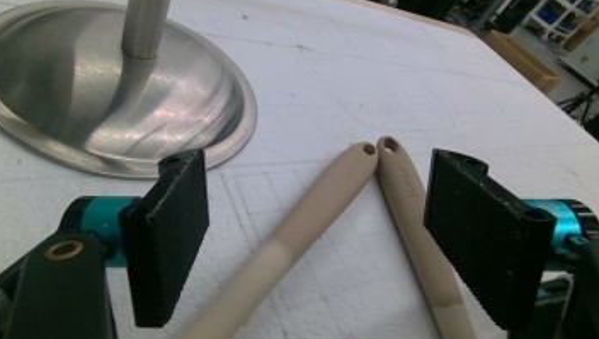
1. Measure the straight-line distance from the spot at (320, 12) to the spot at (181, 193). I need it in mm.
367
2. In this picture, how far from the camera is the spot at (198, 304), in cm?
13.7
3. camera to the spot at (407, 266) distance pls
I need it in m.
0.201
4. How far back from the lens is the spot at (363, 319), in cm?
16.6
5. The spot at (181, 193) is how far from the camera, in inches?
3.3
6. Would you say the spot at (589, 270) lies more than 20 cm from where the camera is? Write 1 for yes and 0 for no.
0
